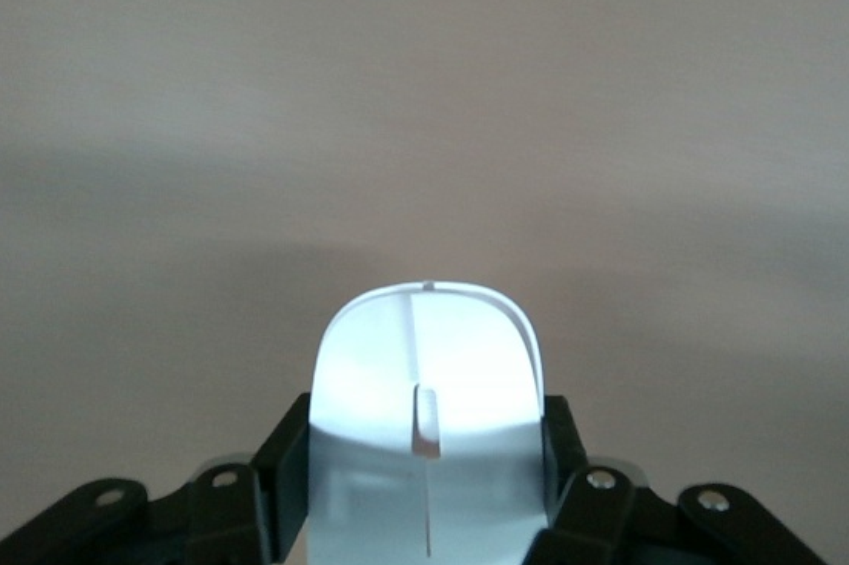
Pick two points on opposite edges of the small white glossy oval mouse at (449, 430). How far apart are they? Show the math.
Real size ≈ 5.2 cm
Opposite edges: (312, 432), (541, 430)
Apparent size = sqrt((541 - 312)^2 + (432 - 430)^2) = 229 px
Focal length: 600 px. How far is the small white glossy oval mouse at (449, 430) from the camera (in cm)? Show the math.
Depth = focal length * real size / apparent size = 600 * 5.2 / 229 = 13.6 cm
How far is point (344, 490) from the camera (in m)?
0.131
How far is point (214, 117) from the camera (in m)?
0.253
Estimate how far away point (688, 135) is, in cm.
24.8
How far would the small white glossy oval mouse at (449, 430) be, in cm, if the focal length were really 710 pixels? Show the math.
Depth = focal length * real size / apparent size = 710 * 5.2 / 229 = 16.1 cm
